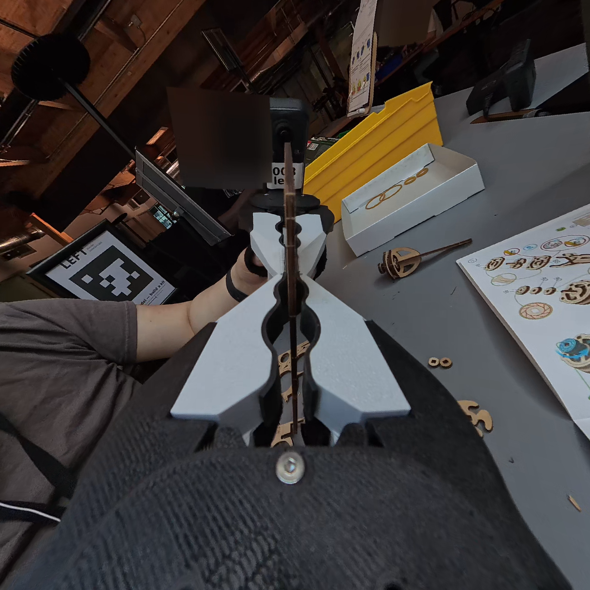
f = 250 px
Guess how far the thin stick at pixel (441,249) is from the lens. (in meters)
0.250

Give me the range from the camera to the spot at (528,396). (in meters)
0.138

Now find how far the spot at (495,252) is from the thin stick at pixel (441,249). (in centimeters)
4.5

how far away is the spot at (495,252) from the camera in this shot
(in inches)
8.5

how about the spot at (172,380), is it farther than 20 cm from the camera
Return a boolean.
false

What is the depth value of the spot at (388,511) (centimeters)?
4.4

